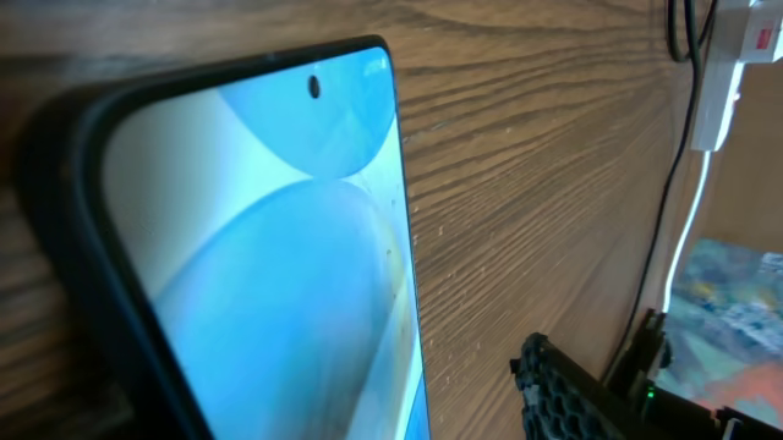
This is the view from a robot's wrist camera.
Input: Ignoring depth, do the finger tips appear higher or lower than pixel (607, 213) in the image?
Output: lower
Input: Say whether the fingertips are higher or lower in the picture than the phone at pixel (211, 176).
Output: lower
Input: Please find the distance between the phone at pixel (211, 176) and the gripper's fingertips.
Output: approx 6.0cm
